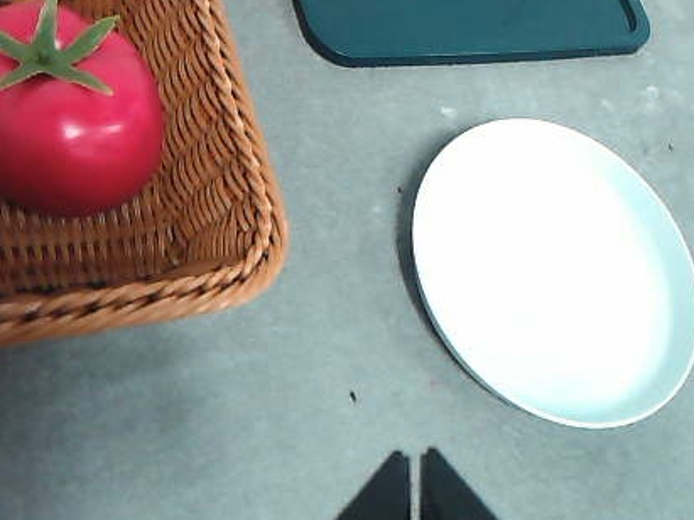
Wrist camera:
(1) If the photo were rotated a quarter turn clockwise, would the wicker basket at (220, 169) end up nearer the top or bottom?
Solution: Top.
(2) Where would you grab the wicker basket at (220, 169), its right or left side, to pull it in toward the middle of the image?
Solution: Right.
